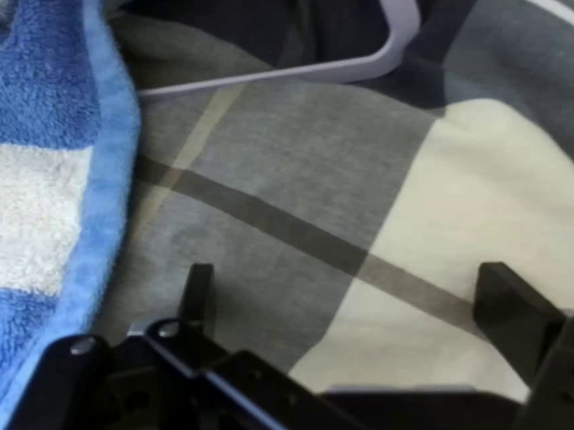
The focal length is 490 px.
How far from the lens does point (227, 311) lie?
15.7cm

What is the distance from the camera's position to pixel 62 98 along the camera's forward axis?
0.178 m

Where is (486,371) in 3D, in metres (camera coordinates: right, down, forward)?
(0.063, 0.050, 0.160)

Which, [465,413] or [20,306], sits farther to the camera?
[20,306]

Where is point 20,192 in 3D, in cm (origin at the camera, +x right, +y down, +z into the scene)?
(-9.6, -0.8, 17.0)

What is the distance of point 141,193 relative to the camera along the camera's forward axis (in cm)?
17.0

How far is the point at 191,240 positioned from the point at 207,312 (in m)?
0.036

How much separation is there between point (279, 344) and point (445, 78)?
11.1 cm

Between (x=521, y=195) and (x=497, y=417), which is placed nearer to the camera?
(x=497, y=417)

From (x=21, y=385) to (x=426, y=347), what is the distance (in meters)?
0.122

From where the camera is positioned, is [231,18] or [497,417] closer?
[497,417]

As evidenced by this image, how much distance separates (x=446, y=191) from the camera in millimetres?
164

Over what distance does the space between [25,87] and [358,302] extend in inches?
5.53

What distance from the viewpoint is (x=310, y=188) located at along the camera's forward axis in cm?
16.4

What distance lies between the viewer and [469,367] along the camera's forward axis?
0.525ft

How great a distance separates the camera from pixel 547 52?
18.4cm

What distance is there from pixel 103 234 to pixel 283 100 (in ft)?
0.255

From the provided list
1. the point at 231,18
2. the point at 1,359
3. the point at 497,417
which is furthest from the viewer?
the point at 231,18

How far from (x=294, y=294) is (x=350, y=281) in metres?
0.018

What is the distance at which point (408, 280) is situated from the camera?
15.9 cm

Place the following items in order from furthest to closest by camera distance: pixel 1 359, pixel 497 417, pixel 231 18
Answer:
pixel 231 18 > pixel 1 359 > pixel 497 417

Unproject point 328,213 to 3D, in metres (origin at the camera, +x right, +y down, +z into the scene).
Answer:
(0.013, -0.001, 0.162)

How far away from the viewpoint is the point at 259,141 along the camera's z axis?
170mm
